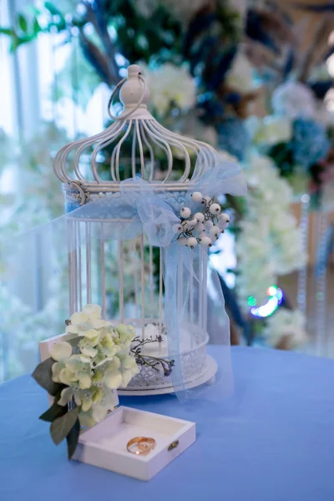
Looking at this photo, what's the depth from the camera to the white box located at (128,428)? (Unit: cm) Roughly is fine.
approx. 73 centimetres

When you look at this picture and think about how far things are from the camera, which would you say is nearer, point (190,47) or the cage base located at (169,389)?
the cage base located at (169,389)

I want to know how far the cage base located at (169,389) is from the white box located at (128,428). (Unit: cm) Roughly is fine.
approx. 8 centimetres

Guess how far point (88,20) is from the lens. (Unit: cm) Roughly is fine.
approx. 113 centimetres

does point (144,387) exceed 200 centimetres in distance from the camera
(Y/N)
N

